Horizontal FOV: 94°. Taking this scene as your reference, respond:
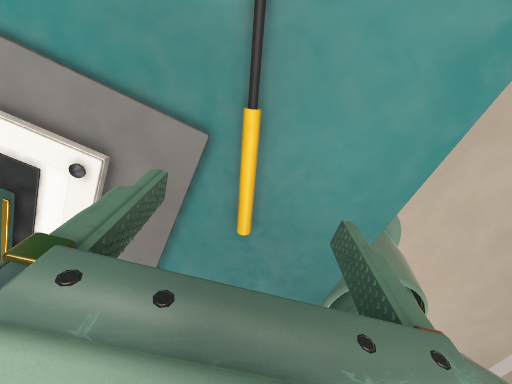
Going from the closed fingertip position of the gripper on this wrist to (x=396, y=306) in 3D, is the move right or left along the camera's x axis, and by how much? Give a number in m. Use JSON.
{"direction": "right", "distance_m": 0.057}

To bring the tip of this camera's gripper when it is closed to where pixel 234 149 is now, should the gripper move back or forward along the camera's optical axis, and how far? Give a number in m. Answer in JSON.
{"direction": "forward", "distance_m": 0.120}

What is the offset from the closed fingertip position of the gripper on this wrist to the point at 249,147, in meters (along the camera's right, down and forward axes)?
(-0.006, -0.058, 0.100)

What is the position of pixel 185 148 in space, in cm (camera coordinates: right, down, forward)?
(-7.7, -4.8, 26.3)

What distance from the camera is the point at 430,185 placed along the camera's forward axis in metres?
1.09

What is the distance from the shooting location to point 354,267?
12.6 centimetres

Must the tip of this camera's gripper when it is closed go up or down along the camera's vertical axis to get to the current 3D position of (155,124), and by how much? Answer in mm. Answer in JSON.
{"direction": "up", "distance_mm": 82}

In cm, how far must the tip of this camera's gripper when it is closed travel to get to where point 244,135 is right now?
12.1

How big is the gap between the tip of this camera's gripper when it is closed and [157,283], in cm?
9.8

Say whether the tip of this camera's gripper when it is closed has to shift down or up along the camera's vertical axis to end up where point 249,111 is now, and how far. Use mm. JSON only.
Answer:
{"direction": "up", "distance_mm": 91}

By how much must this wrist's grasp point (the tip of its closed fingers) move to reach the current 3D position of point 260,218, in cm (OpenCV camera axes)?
(0.7, 2.3, 15.8)

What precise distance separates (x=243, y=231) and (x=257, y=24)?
0.21 m

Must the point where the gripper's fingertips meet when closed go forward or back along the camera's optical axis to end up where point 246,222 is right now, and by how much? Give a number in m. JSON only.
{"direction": "forward", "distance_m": 0.141}

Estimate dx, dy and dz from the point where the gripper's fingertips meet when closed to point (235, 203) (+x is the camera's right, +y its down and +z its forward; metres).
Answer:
(-0.024, 0.003, 0.149)

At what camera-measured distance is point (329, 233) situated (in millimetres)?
318

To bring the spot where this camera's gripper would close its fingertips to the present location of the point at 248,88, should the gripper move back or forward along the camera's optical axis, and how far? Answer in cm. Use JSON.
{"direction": "forward", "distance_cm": 9.3}

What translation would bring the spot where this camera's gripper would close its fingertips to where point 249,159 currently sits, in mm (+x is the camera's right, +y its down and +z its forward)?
(-6, -46, 106)

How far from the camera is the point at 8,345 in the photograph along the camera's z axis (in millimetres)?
39
